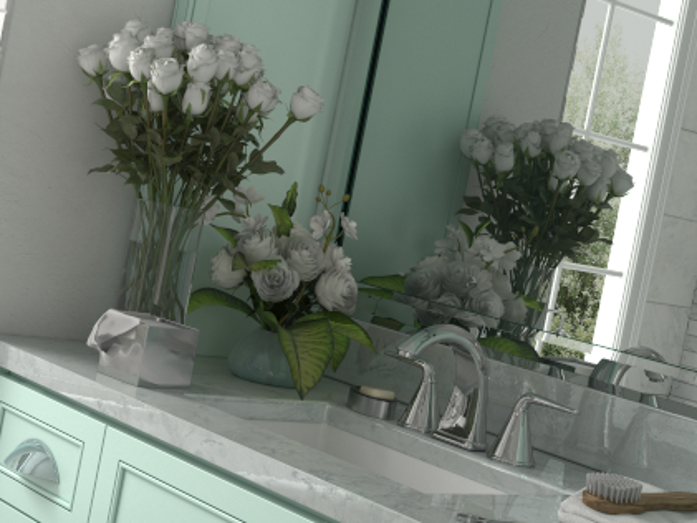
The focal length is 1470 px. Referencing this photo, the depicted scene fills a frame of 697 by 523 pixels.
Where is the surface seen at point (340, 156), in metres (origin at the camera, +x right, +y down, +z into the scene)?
(-0.02, -0.22, 3.12)

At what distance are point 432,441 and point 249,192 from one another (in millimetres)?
645

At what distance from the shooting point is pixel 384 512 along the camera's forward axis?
1.91 m

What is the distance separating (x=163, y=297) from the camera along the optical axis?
105 inches

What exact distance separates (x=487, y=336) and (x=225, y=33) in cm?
75

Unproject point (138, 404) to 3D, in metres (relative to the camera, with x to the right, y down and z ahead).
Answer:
(-0.34, 0.23, 2.34)

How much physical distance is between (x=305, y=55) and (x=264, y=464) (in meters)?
1.21

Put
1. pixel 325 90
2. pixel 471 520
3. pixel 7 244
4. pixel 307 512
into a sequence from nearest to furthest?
pixel 471 520
pixel 307 512
pixel 7 244
pixel 325 90

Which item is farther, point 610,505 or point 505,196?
point 505,196

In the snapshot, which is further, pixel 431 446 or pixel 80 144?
pixel 80 144

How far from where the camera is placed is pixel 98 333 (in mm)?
2524

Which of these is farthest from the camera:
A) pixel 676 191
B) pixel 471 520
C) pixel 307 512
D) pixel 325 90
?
pixel 325 90

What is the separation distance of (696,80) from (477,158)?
1.63ft

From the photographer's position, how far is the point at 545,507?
213cm

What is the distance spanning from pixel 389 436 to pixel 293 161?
0.74 meters

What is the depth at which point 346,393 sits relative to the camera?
9.52 feet

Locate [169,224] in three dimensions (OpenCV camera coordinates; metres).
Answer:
(-0.32, -0.07, 2.65)

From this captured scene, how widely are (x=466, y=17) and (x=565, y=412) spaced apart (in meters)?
0.82

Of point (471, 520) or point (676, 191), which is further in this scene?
point (676, 191)

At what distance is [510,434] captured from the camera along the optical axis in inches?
96.6

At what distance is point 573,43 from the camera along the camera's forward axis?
107 inches

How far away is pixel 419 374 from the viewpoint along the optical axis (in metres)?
2.88

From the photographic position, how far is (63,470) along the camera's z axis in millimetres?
2502
